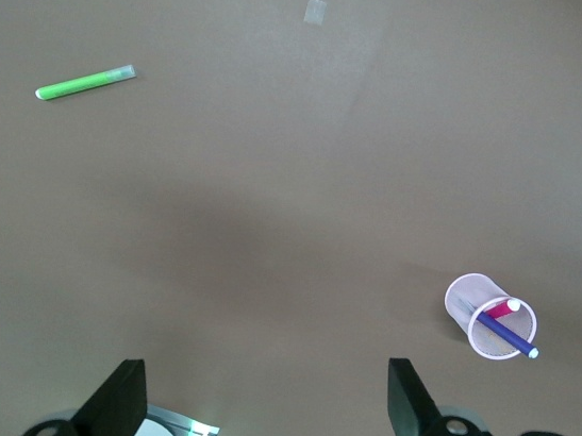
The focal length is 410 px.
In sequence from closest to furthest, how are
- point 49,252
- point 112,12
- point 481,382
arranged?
1. point 112,12
2. point 49,252
3. point 481,382

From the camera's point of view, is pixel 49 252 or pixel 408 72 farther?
pixel 49 252

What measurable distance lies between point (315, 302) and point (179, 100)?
0.347 metres

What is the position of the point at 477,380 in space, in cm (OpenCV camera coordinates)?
(29.7, 25.9, 65.4)

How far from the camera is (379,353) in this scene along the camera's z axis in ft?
2.105

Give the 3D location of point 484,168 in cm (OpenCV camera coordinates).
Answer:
(27.2, -7.0, 57.3)

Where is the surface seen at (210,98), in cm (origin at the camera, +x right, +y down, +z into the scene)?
(-10.8, -16.0, 55.0)

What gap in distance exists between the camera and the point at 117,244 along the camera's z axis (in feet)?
1.961

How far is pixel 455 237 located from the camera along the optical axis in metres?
0.597

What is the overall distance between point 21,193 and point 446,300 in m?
0.635

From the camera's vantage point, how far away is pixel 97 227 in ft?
1.940

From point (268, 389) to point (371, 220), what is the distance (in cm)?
31.5

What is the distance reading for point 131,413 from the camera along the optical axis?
13.8 cm

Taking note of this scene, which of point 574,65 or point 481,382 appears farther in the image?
point 481,382

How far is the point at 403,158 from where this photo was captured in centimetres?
57.0

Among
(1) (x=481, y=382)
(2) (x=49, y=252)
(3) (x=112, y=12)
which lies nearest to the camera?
(3) (x=112, y=12)

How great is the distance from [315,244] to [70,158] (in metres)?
0.362

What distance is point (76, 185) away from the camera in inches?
22.72

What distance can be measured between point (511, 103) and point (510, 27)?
0.098 meters

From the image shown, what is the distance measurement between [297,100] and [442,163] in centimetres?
21.9

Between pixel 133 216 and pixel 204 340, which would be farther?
pixel 204 340

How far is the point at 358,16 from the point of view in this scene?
0.527 meters

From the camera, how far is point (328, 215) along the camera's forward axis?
589 mm
